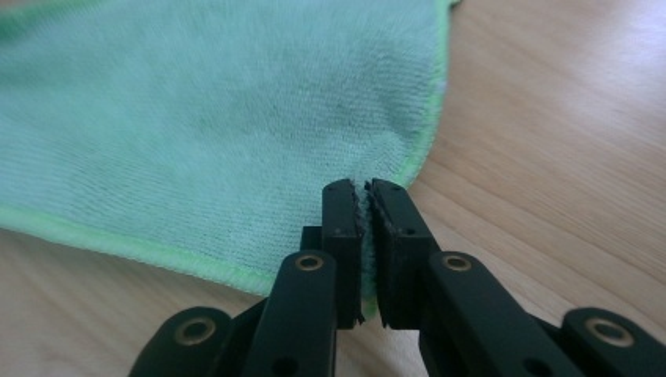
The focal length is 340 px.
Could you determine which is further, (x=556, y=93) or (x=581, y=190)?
(x=556, y=93)

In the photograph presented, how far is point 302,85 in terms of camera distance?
0.132m

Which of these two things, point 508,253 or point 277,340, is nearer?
point 277,340

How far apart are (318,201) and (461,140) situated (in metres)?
0.074

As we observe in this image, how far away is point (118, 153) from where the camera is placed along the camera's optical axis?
12.8 centimetres

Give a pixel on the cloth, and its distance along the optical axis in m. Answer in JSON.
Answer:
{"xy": [195, 118], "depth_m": 0.137}

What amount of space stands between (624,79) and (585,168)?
0.063 metres

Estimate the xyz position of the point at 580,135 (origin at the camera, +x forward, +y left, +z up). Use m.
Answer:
(0.145, -0.106, 0.022)

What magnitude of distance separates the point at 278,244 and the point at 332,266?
0.034 m

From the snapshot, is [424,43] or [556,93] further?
[556,93]

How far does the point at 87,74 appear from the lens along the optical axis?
0.526ft

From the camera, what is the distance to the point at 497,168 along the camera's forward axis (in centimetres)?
13.7

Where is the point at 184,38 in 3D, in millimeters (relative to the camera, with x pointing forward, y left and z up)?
(163, 71, 72)

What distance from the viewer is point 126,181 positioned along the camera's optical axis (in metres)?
0.117

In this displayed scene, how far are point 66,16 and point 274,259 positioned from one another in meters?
0.180

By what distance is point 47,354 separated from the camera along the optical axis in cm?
10.6

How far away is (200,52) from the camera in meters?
0.157

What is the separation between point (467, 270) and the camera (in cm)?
6.7
